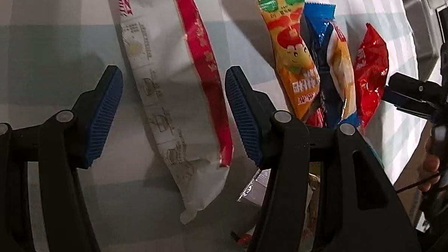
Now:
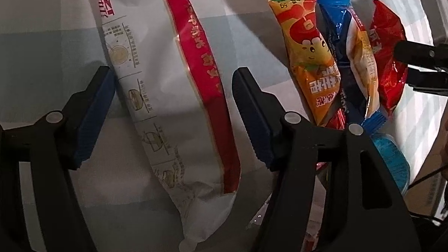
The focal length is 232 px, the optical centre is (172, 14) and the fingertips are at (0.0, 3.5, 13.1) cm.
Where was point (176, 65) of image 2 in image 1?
[183, 59]
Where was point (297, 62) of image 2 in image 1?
[282, 64]
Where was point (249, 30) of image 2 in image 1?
[242, 35]
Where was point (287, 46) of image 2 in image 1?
[274, 50]
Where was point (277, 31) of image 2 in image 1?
[266, 37]
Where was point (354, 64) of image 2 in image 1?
[334, 70]
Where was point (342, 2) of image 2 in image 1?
[326, 15]
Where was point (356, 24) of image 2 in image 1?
[337, 35]
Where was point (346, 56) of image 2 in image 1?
[326, 62]
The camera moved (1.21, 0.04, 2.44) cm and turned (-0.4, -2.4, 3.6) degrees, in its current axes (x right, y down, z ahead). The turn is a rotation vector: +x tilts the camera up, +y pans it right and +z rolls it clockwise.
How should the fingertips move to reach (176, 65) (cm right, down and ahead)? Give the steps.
In image 1: (183, 59)
Lens distortion: small
Without the rotation = (183, 59) rotated by (0.4, 2.4, -3.6) degrees = (196, 56)
Shift in x = 196 - 176 = 20 px
Pixels from centre = 196 - 172 = 24 px
Depth = (focal length × move right - pixels from centre × move ahead) / shift = (232 × 1.21 - 24 × 2.44) / 20 = (280.72 - 58.56) / 20 = 222.16 / 20 = 11.1 cm
Right of the camera = (x - centre x) × depth / focal length = (176 - 172) × 11.1 / 232 = 0.2 cm
Down from the camera = (y - centre y) × depth / focal length = (65 - 14) × 11.1 / 232 = 2.4 cm
From the fingertips = (right, down, depth) - fingertips = (0.2, 2.4, 11.1) - (0.0, 3.5, 13.1) = (0.2, -1.1, -2.0) cm
Is that point where the fingertips would close? maybe
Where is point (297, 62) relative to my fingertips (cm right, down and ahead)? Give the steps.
In image 1: (282, 64)
Lens distortion: too large to triangulate
Depth by eye ≈ 13.9 cm
Right of the camera ≈ 8.5 cm
Down from the camera ≈ 3.3 cm
From the fingertips = (right, down, depth) - fingertips = (8.5, 3.3, 13.9) - (0.0, 3.5, 13.1) = (8.5, -0.2, 0.8) cm
Is that point where the fingertips would close? no
